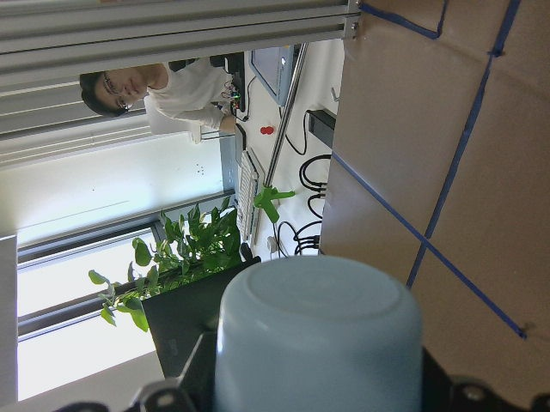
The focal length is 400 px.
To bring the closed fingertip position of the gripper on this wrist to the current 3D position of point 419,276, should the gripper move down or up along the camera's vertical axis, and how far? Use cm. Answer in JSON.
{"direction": "down", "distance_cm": 4.5}

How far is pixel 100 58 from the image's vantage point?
42.2 centimetres

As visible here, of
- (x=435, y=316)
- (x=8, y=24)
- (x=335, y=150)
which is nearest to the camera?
(x=8, y=24)

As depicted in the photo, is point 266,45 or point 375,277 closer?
point 375,277

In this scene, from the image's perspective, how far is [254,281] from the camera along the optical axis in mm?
119

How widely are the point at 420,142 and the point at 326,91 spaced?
1.113ft

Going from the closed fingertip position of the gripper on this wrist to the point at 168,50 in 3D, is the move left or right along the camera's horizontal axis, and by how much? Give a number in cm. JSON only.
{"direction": "left", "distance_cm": 13.5}

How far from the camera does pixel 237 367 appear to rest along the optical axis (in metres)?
0.104

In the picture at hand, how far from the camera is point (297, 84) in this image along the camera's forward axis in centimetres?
81.4

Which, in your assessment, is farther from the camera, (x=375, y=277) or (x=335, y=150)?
(x=335, y=150)

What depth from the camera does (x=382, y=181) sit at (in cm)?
58.9

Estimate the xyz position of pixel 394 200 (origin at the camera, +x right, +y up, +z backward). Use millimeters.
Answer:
(166, 5, -578)

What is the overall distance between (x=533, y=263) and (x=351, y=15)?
366 mm

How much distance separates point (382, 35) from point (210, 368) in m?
0.488

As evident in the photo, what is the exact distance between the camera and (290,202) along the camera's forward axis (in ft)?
3.654

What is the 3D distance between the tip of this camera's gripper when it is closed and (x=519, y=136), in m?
0.331

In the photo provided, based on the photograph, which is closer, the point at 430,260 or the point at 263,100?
the point at 430,260

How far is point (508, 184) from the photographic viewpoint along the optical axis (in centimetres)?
40.2

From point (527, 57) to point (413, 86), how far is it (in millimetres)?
143

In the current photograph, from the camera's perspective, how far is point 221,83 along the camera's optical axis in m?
1.595

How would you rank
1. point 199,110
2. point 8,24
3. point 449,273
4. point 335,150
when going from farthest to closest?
point 199,110
point 335,150
point 449,273
point 8,24

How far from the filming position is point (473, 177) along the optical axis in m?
0.438

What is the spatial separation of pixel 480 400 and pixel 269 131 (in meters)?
1.022

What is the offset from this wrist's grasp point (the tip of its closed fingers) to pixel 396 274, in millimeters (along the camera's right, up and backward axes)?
(172, -50, -461)

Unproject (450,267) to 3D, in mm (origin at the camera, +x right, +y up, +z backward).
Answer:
(219, -82, -509)

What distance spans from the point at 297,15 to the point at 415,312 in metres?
0.458

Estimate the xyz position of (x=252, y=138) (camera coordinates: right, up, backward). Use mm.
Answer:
(-87, 206, -1259)
